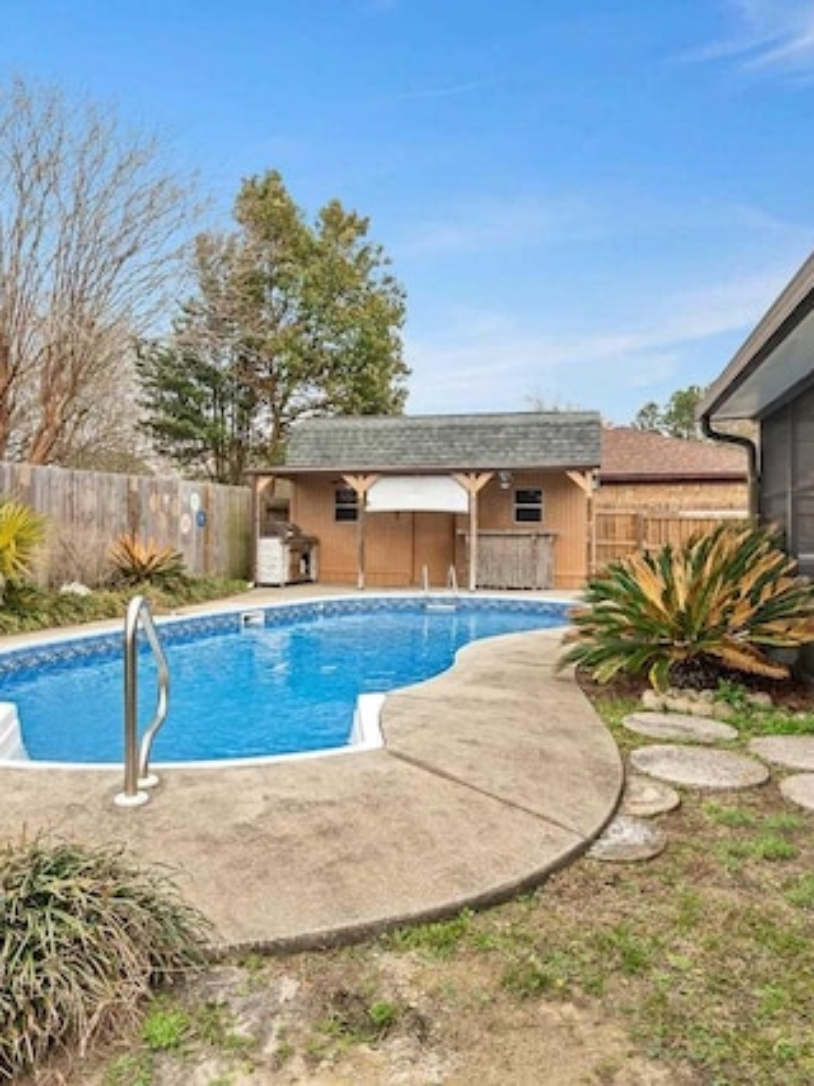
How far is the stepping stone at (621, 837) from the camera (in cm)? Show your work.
Edges: (592, 844), (663, 850)
Real size ~ 28.6 cm
Size in pixels = sqrt((663 - 592)**2 + (850 - 844)**2) = 71 px
Focal length ~ 740 px
Distance = focal length * real size / size in pixels = 740 * 28.6 / 71 = 298.1 cm
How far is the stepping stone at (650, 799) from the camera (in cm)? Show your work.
Edges: (622, 796), (680, 796)
Real size ~ 26.9 cm
Size in pixels = 680 - 622 = 58 px
Distance = focal length * real size / size in pixels = 740 * 26.9 / 58 = 343.2 cm
